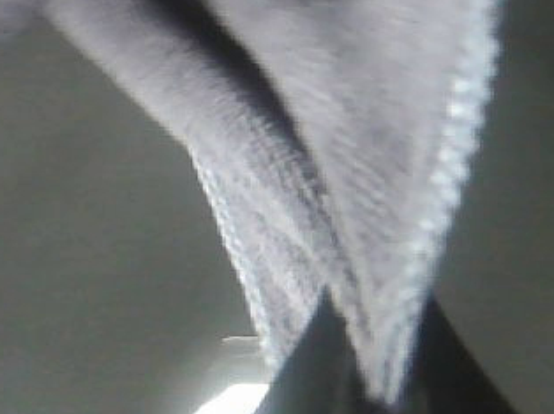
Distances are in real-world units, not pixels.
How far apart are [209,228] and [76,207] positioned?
72 millimetres

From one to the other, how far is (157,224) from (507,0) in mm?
183

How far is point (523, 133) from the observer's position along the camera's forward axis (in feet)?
1.07

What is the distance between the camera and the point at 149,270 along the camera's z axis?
410 mm

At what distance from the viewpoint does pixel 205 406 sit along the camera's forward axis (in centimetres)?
39.8

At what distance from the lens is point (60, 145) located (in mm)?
430

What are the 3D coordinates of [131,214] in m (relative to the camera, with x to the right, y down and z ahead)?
(-0.065, 0.003, 0.412)

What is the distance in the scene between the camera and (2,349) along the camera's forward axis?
1.483 feet

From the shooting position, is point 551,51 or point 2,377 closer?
point 551,51

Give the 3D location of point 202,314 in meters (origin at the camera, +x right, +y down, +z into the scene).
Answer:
(-0.032, 0.046, 0.399)

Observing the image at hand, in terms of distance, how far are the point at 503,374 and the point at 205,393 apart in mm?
133

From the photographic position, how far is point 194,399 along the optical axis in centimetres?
40.1

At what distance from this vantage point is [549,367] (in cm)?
32.6

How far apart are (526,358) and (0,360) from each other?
0.840ft

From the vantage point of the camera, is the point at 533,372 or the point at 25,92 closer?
the point at 533,372

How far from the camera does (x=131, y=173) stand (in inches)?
16.20

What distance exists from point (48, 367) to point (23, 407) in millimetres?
25

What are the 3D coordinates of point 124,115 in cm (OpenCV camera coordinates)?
(-7.0, -4.2, 41.3)

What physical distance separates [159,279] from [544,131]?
0.602ft

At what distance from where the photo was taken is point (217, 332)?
39.6 cm
